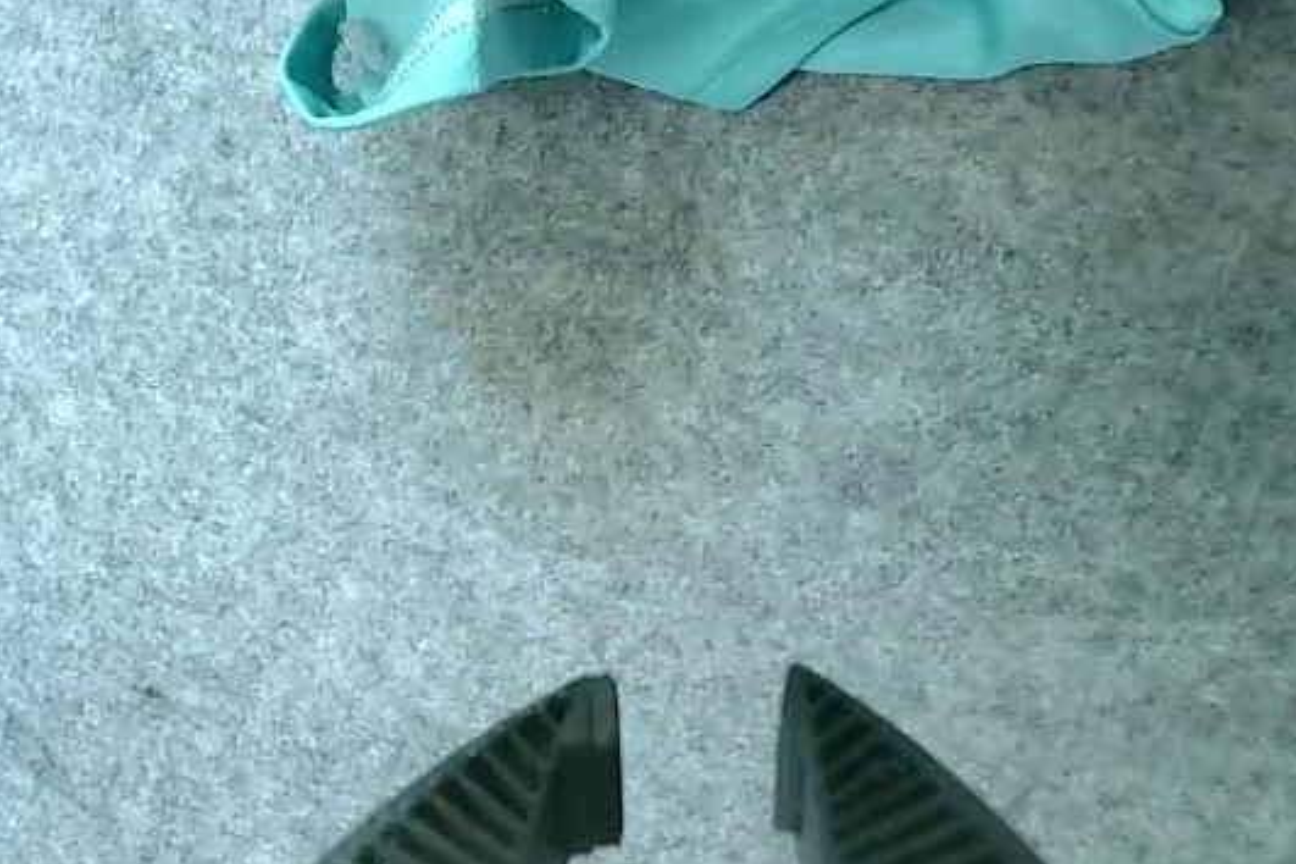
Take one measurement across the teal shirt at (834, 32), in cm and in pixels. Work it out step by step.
Actual size ≈ 16.9 cm
Endpoints: (296, 32), (1206, 32)
Apparent size = 1206 − 296 = 910 px
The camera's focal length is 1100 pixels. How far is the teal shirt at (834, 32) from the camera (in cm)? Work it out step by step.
Depth = focal length × actual size / apparent size = 1100 × 16.9 / 910 = 20.4 cm
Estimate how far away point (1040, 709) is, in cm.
25.2
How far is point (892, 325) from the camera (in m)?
0.251
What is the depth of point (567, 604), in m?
0.272
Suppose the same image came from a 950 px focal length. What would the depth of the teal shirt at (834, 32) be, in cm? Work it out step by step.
Depth = focal length × actual size / apparent size = 950 × 16.9 / 910 = 17.6 cm
